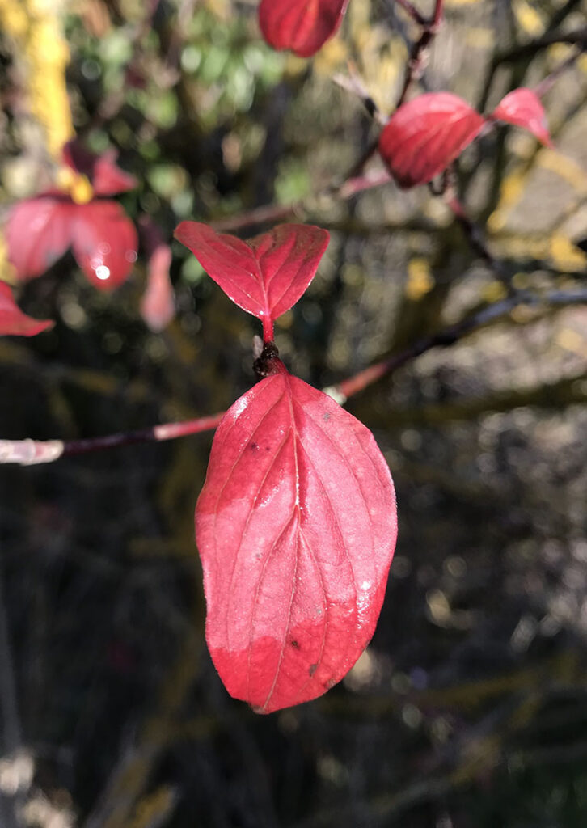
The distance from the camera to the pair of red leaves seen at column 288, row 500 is 0.15 metres.
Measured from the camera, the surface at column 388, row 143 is 0.19 metres away.
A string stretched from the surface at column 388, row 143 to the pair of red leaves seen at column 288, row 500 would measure 0.09 metres.
